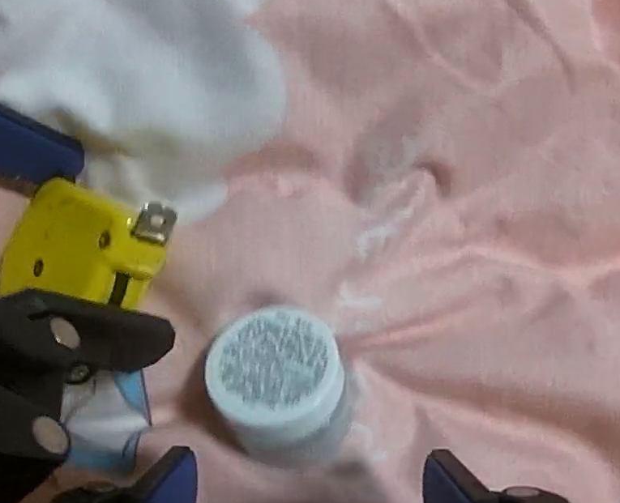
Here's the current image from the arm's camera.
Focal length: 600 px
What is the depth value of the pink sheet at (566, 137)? 8.3 inches
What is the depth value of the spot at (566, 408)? 7.6 inches
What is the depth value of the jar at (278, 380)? 6.7 inches
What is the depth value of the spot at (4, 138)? 6.2 inches
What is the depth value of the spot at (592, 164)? 8.4 inches
